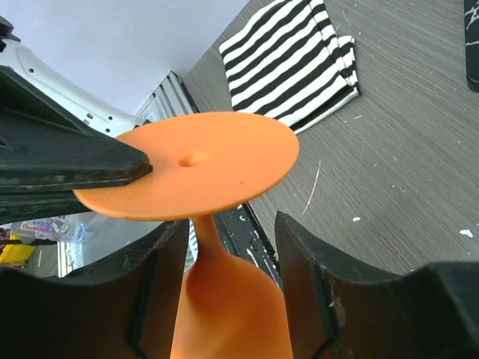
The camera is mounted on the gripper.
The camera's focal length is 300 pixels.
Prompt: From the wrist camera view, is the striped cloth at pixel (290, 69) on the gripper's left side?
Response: No.

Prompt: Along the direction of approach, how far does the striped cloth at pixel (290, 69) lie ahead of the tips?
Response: Around 0.368 m.

